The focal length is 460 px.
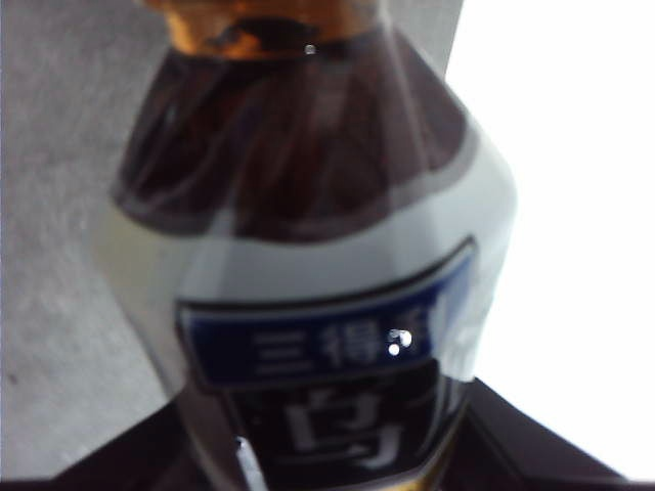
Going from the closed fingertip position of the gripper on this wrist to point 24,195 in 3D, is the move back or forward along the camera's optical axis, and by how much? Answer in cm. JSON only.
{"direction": "forward", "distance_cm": 8.9}

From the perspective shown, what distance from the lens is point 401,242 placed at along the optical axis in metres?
0.365

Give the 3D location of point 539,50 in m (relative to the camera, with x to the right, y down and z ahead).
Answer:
(0.220, -0.209, 0.500)

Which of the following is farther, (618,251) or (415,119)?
(618,251)

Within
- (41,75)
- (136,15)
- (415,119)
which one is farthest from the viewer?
(415,119)

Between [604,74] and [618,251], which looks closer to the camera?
[604,74]

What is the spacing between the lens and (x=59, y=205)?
22.9 cm

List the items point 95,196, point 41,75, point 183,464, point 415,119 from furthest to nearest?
1. point 415,119
2. point 95,196
3. point 41,75
4. point 183,464

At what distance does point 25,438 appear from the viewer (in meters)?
0.273

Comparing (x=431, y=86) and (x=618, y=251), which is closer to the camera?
(x=431, y=86)

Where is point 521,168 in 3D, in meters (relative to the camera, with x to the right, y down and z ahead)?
(0.229, -0.094, 0.571)

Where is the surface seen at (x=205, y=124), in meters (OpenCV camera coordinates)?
(-0.084, -0.078, 0.299)

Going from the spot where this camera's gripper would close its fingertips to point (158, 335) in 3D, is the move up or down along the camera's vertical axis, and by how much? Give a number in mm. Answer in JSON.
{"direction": "down", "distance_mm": 32}

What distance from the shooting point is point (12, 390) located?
25.2 cm

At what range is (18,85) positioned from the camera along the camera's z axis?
189 millimetres

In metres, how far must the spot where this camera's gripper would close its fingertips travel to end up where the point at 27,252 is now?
0.184

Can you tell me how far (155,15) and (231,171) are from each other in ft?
0.335

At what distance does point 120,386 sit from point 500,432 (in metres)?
0.315

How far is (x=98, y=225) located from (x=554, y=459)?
251 mm

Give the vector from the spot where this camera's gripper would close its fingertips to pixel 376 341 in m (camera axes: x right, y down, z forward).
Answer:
(0.013, 0.005, 0.041)

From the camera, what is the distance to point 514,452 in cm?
7.2

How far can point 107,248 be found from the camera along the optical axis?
0.272 m

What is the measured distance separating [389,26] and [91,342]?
1.178ft

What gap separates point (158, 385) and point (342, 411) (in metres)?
0.308

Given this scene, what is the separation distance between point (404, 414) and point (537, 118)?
516 millimetres

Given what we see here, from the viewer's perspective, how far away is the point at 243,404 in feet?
0.290

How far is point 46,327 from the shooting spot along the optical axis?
0.254 meters
